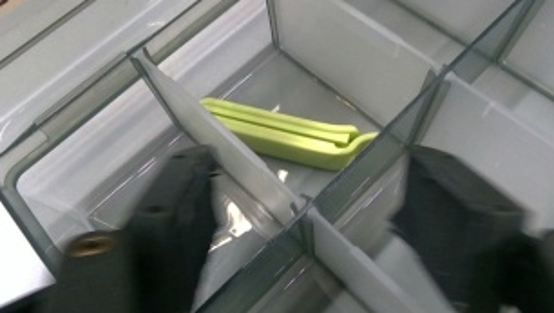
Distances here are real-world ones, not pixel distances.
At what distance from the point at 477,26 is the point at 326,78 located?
0.056m

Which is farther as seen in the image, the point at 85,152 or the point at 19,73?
the point at 19,73

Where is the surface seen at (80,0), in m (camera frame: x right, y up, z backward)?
(-0.090, 0.071, -0.184)

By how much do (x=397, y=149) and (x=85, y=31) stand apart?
14.3 cm

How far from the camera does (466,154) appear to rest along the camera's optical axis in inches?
4.41

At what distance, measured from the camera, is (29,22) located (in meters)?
0.181

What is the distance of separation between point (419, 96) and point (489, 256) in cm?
4.2

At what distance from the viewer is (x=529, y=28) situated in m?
0.125

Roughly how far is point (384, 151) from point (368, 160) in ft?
0.036

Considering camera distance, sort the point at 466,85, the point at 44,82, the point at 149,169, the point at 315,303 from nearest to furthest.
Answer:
the point at 466,85, the point at 315,303, the point at 149,169, the point at 44,82

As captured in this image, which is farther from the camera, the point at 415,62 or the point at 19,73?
the point at 19,73

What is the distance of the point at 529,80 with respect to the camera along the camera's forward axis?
139 millimetres

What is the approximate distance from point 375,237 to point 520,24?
0.272 feet

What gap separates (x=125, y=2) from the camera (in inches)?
7.09

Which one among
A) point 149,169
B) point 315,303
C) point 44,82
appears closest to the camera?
point 315,303

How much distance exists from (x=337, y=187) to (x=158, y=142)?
0.258 feet

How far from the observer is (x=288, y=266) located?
0.117 m

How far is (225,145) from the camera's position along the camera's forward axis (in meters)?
0.105

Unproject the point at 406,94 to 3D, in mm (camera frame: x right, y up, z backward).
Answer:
(38, 18, -115)

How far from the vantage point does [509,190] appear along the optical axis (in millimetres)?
108

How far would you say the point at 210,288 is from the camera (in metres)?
0.121

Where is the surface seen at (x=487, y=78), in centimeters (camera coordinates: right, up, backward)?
(7.6, 2.8, -14.2)

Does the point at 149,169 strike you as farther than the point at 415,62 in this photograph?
Yes
